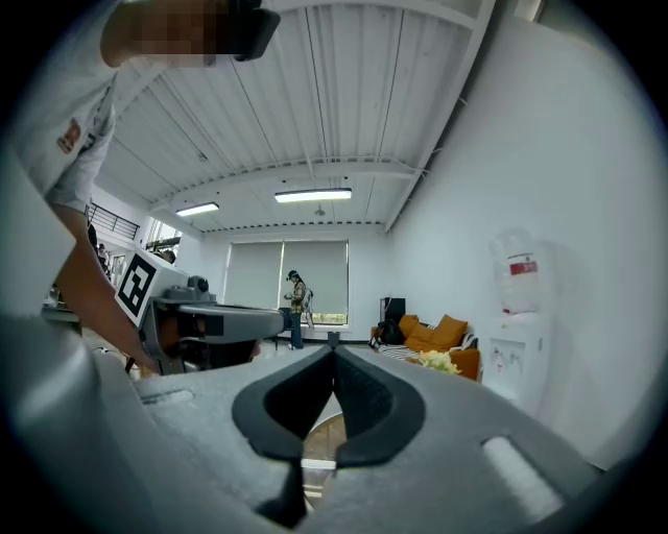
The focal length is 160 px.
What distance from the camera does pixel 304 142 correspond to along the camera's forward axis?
1654 millimetres

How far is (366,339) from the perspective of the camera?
11.316ft

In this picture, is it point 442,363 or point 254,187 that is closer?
point 442,363

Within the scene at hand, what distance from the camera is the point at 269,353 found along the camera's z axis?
252.6cm

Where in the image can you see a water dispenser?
(517, 334)

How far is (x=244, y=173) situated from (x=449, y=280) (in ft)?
10.757

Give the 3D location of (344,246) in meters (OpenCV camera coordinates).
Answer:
(0.232, -0.550, 4.033)

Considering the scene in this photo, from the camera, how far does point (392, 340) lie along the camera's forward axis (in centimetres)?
199.4

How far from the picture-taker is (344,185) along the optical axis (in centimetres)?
257.0

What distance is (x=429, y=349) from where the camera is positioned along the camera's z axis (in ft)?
4.474

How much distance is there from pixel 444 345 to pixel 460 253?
3.044ft

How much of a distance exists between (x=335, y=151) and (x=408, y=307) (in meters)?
2.815

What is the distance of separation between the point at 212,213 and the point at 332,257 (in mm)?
3194

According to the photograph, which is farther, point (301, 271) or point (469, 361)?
point (301, 271)

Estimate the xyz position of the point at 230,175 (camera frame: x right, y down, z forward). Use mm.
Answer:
(-1771, -1547, 2125)

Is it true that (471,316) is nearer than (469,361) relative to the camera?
No

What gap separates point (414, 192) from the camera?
7.857 feet

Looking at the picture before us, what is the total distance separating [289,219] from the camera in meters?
3.718
